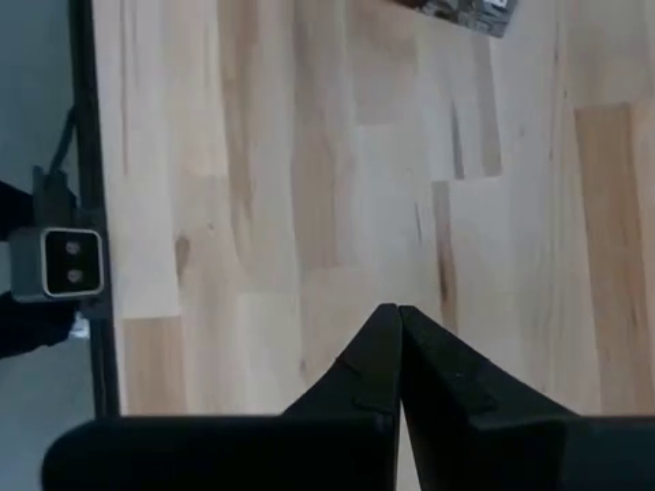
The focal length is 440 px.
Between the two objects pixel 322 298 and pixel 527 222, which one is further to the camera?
pixel 322 298

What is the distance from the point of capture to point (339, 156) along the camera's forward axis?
0.287m

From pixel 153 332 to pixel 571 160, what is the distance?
0.295 m

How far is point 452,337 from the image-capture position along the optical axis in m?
0.084

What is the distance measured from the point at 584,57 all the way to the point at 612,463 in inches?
11.14

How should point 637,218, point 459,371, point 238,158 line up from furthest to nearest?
point 238,158 > point 637,218 > point 459,371

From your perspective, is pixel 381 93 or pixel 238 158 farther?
pixel 238 158

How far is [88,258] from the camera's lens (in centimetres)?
30.5

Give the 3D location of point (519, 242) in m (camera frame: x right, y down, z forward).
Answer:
(0.115, -0.002, 0.258)

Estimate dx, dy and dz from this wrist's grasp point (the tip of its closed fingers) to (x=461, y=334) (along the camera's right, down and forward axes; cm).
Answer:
(6.5, 3.6, 15.7)

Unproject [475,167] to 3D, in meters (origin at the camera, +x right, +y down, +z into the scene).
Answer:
(0.091, -0.048, 0.265)

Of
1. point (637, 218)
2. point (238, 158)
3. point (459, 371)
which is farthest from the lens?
point (238, 158)

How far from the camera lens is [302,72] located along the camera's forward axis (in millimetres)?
294

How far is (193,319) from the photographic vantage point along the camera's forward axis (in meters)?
0.310

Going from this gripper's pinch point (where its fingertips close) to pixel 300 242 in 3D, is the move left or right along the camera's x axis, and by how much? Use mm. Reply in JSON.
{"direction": "left", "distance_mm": 35}

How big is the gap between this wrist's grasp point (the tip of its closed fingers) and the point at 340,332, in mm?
180

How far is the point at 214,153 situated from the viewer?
1.011ft

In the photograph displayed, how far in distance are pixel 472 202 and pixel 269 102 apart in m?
0.149

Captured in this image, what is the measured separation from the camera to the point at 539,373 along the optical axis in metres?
0.254

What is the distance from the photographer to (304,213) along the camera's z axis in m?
0.291

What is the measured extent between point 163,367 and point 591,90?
329 mm

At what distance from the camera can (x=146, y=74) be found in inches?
12.69

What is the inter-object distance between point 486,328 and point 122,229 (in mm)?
258

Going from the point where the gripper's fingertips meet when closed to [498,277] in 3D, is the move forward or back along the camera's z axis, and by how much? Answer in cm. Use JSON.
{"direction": "forward", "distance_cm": 15.2}

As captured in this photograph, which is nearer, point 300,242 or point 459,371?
point 459,371

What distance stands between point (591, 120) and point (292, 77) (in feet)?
0.616

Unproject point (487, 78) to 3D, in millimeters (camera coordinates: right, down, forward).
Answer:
(98, -102, 264)
